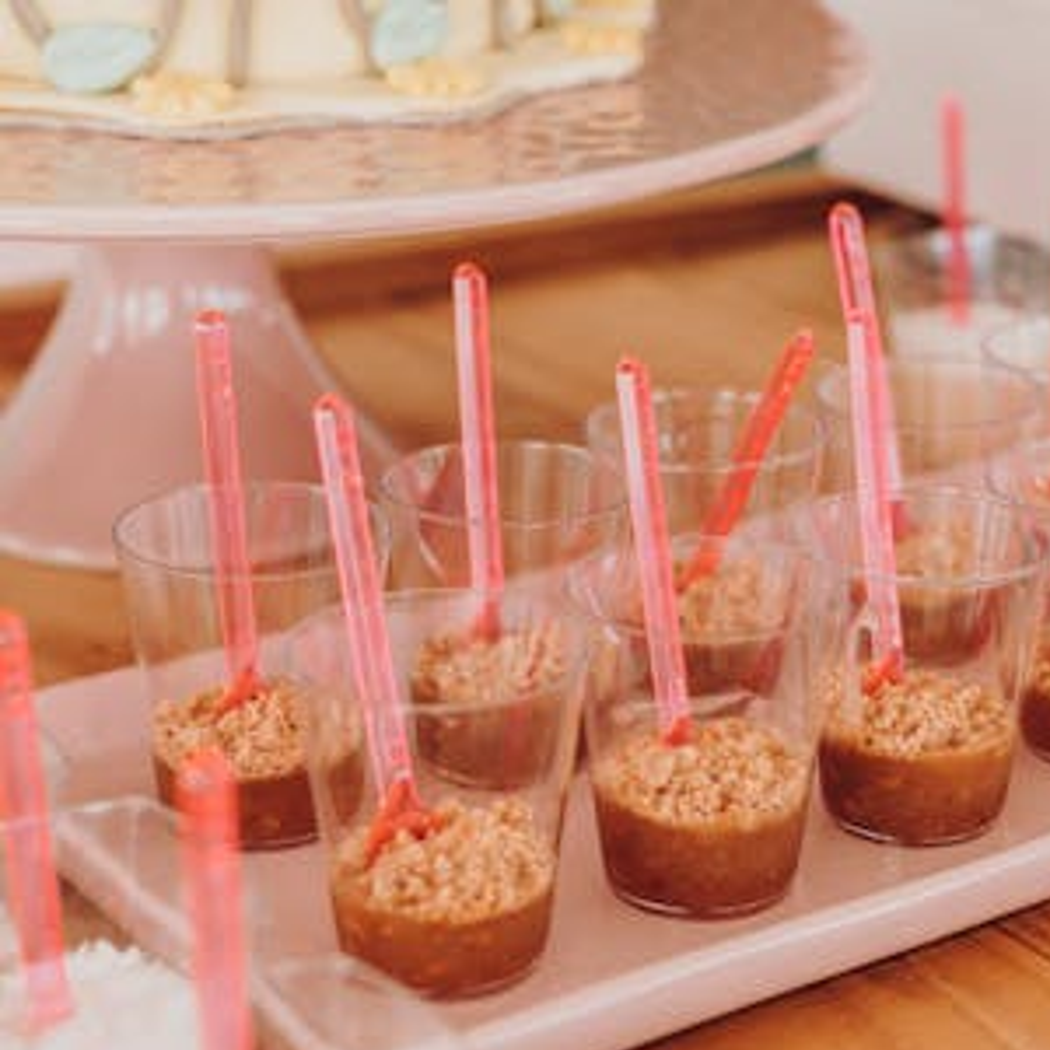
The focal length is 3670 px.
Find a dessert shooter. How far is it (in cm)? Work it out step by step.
Pixel: (201, 656)
Edges: (204, 488), (267, 845)
Size in the image = √((267 - 204)² + (845 - 488)²) = 363 px
True size ≈ 7.5 cm
Distance = focal length × true size / size in the image = 3670 × 7.5 / 363 = 75.8 cm
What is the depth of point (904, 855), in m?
0.757
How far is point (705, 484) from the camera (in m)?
0.856
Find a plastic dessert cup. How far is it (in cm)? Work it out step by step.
Pixel: (467, 792)
Edges: (432, 995), (470, 596)
Size in the image = √((470 - 432)² + (995 - 596)²) = 401 px
True size ≈ 7.6 cm
Distance = focal length × true size / size in the image = 3670 × 7.6 / 401 = 69.6 cm
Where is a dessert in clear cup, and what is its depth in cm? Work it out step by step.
Pixel: (449, 897)
Edges: (334, 915), (554, 880)
Size in the image = √((554 - 334)² + (915 - 880)²) = 223 px
True size ≈ 4.2 cm
Distance = focal length × true size / size in the image = 3670 × 4.2 / 223 = 69.1 cm
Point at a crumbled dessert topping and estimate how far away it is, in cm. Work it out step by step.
Pixel: (453, 866)
Edges: (337, 880), (551, 852)
Size in the image = √((551 - 337)² + (880 - 852)²) = 216 px
True size ≈ 4.1 cm
Distance = focal length × true size / size in the image = 3670 × 4.1 / 216 = 69.7 cm
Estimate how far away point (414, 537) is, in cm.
79.9
